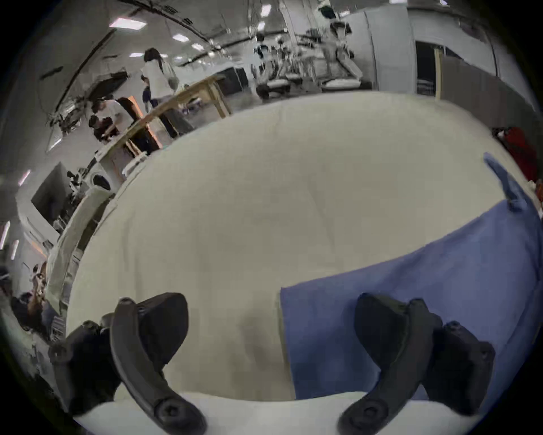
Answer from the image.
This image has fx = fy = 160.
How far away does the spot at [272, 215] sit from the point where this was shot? ~18.4 centimetres
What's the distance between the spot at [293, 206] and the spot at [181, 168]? ~35.3 centimetres
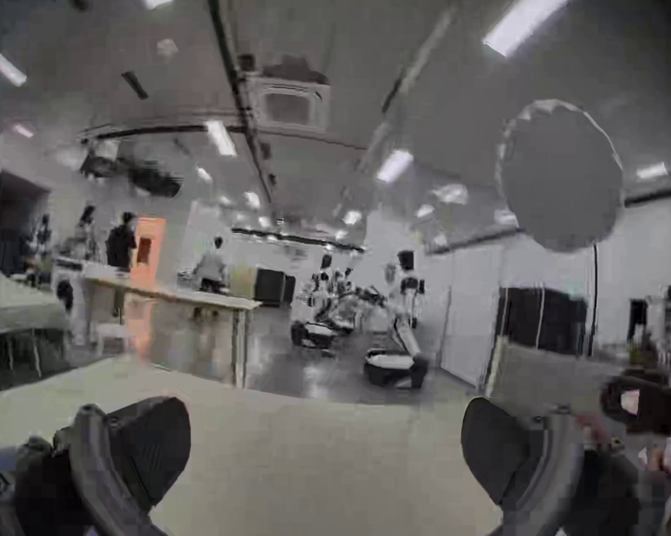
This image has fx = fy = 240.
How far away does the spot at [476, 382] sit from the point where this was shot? ~239.2 centimetres
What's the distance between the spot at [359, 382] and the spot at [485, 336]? ~160.3 centimetres
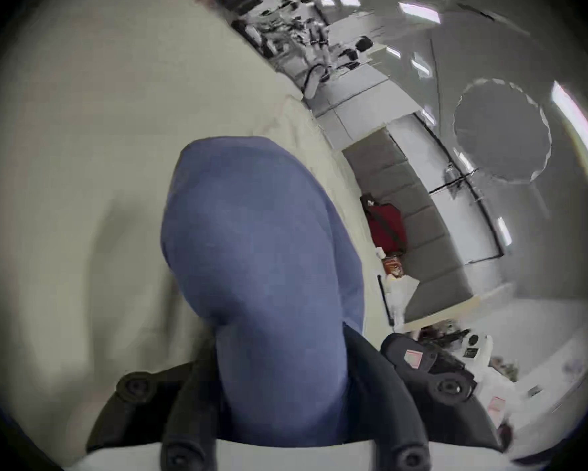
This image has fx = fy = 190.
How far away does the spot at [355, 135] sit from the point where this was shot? ~248.1 centimetres
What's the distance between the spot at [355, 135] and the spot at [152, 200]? ~297.3 centimetres
